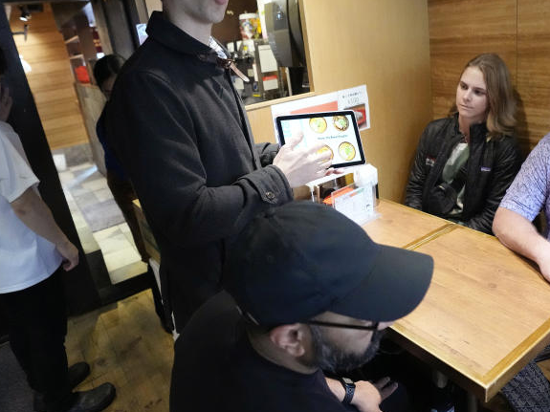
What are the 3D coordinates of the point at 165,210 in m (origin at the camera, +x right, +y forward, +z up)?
(-0.26, 1.04, -0.01)

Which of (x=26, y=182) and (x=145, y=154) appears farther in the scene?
(x=26, y=182)

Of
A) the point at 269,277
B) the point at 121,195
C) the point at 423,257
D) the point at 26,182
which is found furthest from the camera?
the point at 121,195

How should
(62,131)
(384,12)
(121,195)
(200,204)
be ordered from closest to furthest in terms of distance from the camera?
(200,204) → (384,12) → (121,195) → (62,131)

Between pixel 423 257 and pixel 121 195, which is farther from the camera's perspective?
pixel 121 195

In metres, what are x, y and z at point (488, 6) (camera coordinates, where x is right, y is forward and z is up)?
(1.15, 2.00, 1.08)

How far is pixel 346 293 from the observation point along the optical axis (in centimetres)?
71

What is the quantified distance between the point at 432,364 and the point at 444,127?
5.06 feet

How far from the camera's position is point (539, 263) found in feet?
3.92

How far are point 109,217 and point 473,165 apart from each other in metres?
3.66

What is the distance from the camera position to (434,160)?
2193 mm

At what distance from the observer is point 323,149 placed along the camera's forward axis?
137 cm

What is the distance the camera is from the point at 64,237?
6.29 ft

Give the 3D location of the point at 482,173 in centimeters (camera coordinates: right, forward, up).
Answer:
(107, 198, 17)

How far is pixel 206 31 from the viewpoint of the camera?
1.18 meters

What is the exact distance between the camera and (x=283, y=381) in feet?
2.45

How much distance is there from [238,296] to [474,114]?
1.78 meters

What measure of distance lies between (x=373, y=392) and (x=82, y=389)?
1726 millimetres

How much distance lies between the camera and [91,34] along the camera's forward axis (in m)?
4.68

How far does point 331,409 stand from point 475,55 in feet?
6.99

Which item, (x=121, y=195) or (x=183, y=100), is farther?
(x=121, y=195)

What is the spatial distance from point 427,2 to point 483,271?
72.1 inches

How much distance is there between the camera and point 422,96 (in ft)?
8.21
